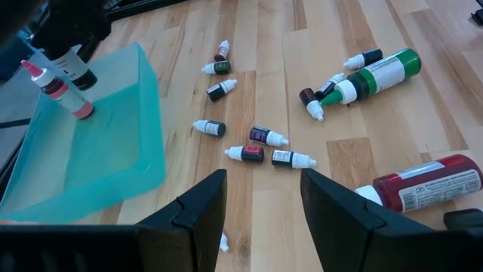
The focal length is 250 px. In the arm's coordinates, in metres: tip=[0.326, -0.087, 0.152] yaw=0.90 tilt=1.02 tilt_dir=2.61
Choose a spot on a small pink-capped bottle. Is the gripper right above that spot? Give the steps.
Small pink-capped bottle: pixel (58, 89)
Going straight down, the gripper lands at: (293, 257)
Offset right in the image ≈ -0.334 m
Offset up in the image ≈ 0.247 m
Image right, in the arm's axes = (cos(yaw), sin(yaw)) = (cos(0.90), sin(0.90)) = (0.622, 0.783)
Image up, in the arm's axes = (-sin(yaw), cos(yaw)) = (-0.783, 0.622)
Move = offset right × image right + offset up × image up = -0.334 × (0.622, 0.783) + 0.247 × (-0.783, 0.622) = (-0.401, -0.108) m
New position = tip + move = (0.326, -0.087) + (-0.401, -0.108) = (-0.075, -0.195) m
Length of the move = √((-0.401)² + (-0.108)²) = 0.415 m
Lined up (within 0.02 m)? 0.415 ≥ 0.02, so no
